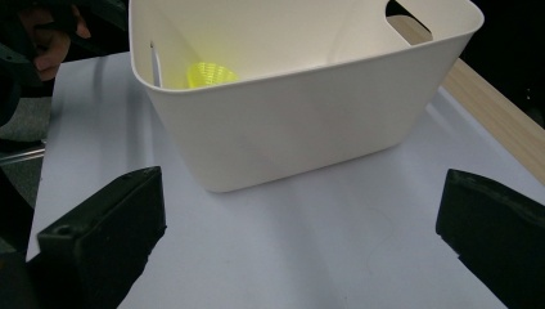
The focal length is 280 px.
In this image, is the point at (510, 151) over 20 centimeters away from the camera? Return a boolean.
true
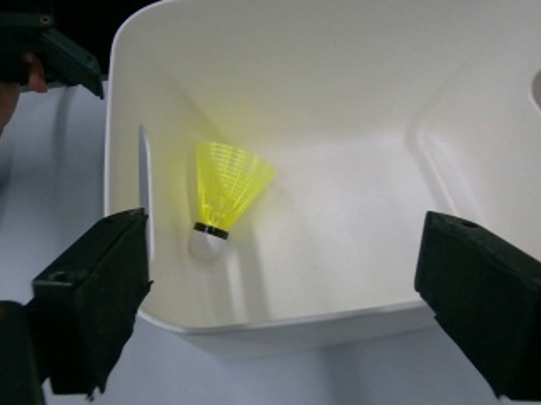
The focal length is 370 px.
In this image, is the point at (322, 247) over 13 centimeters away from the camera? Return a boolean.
true
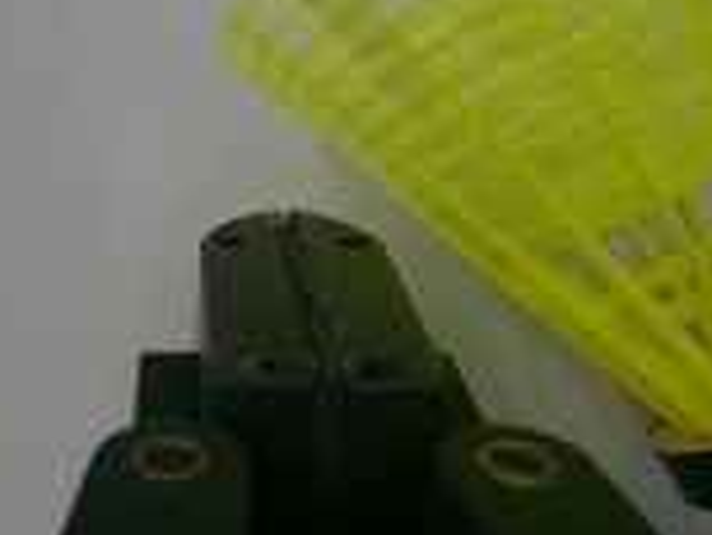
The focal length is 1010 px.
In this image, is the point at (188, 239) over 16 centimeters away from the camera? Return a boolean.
false
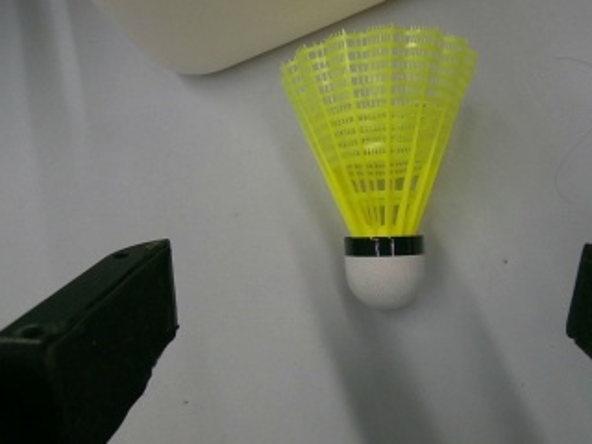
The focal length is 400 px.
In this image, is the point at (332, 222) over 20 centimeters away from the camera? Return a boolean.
false
